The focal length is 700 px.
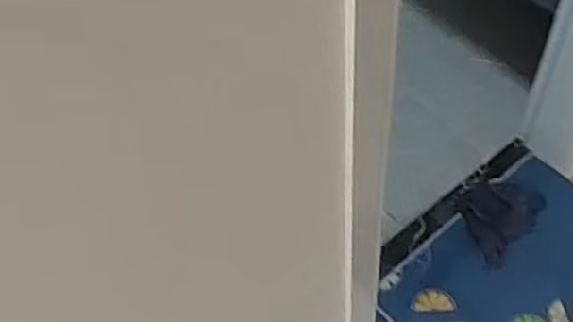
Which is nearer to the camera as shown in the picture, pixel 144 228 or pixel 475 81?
pixel 144 228

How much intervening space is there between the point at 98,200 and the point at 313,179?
44.4 centimetres

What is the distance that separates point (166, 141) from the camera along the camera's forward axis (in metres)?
1.360

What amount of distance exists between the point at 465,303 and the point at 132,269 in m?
0.768

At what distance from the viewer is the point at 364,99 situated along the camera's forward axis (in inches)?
31.66

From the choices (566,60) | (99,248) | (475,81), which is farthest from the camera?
(475,81)

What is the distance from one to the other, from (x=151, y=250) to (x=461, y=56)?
3.191ft

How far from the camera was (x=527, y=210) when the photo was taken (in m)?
1.694

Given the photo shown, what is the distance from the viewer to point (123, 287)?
4.221 feet

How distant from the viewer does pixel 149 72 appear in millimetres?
1373

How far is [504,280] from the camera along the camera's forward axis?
1.603m

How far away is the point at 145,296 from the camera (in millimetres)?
1313

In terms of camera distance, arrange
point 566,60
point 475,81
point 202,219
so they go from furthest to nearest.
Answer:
1. point 475,81
2. point 566,60
3. point 202,219

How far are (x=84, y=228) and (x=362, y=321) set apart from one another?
51.4 centimetres

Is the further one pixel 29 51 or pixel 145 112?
pixel 145 112

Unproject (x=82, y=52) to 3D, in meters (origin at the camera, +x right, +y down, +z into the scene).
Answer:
(-0.337, -0.180, 1.210)

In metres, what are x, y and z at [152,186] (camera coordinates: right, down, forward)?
(-0.248, 0.048, 1.333)

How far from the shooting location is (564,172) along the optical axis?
70.24 inches

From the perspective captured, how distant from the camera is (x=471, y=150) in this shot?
1.841m

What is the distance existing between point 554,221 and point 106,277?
1.070m

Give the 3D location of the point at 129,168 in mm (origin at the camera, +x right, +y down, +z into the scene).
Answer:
(-280, 14, 1294)

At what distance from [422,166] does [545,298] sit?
0.459 metres
